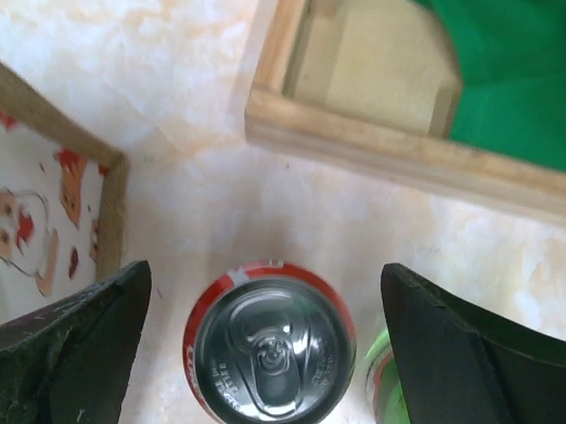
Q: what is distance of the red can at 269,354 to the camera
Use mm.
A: About 141 millimetres.
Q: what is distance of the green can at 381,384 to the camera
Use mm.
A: About 217 millimetres.
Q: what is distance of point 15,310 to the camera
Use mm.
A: About 139 millimetres.
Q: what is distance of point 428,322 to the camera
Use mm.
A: About 108 millimetres.
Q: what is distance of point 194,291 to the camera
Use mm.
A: About 255 millimetres.
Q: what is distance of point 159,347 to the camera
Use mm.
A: About 249 millimetres.
